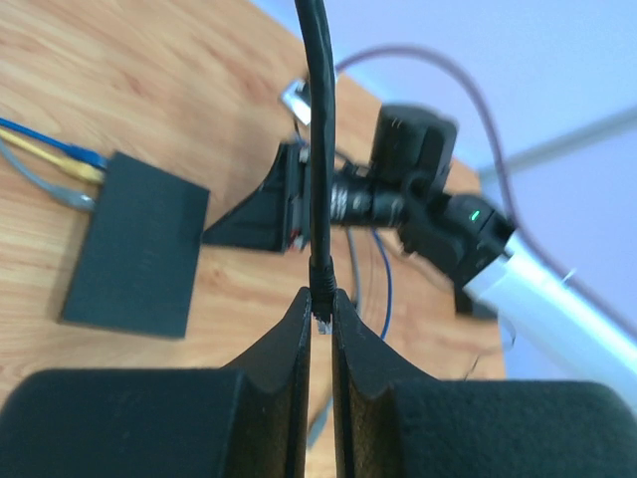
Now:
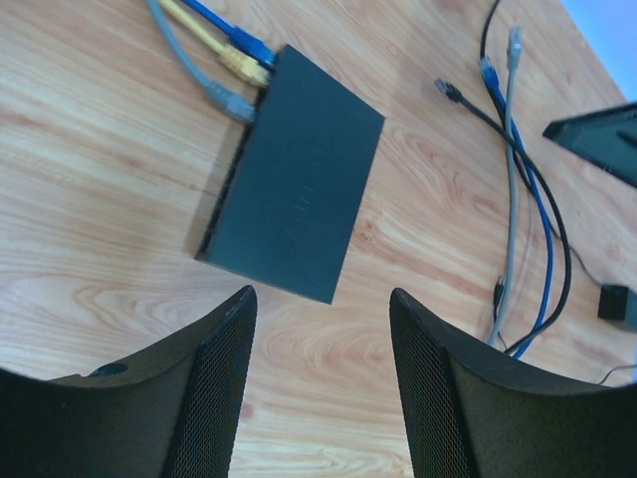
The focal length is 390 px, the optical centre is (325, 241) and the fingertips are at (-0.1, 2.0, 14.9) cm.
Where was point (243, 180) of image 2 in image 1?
[91, 254]
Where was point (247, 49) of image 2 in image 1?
[83, 159]
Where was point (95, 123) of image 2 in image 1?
out of view
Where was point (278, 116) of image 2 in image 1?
[114, 202]
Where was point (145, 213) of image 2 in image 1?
[6, 294]
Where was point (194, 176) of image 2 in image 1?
[49, 259]
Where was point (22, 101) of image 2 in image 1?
out of view
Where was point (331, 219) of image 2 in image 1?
[173, 272]
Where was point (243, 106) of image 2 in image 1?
[85, 200]
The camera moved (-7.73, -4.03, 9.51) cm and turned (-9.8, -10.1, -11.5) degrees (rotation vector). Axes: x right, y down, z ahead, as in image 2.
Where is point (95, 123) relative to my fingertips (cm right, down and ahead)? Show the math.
Match in image 1: out of view, so can't triangulate
Estimated depth ≈ 22.0 cm
Right of the camera ≈ -13.2 cm
Down from the camera ≈ -6.7 cm
From the fingertips = (right, down, depth) - fingertips = (-13.2, -6.7, 22.0) - (-0.1, 2.0, 14.9) = (-13.1, -8.7, 7.1) cm
If I closed now, would that point be between the fingertips? no
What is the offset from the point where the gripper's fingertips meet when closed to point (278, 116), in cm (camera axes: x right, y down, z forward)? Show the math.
Match in image 1: (114, 202)
Lens distortion: small
Without the rotation = (114, 202) rotated by (9.8, 10.1, 11.5) degrees = (207, 105)
Disparity in x = 207 - 278 = -71 px
Pixels from centre = 207 - 325 = -118 px
Depth = (focal length · move right - pixels from centre · move ahead) / disparity = (390 · (-7.73) - (-118) · 9.51) / (-71) = (-3014.7 - (-1122.18)) / (-71) = -1892.52 / (-71) = 26.7 cm
Right of the camera = (x - centre x) · depth / focal length = (278 - 325) · 26.7 / 390 = -3.2 cm
Down from the camera = (y - centre y) · depth / focal length = (116 - 241) · 26.7 / 390 = -8.6 cm
From the fingertips = (right, down, depth) - fingertips = (-3.2, -8.6, 26.7) - (-0.1, 2.0, 14.9) = (-3.1, -10.6, 11.8) cm
If I closed now, would that point be between the fingertips? no
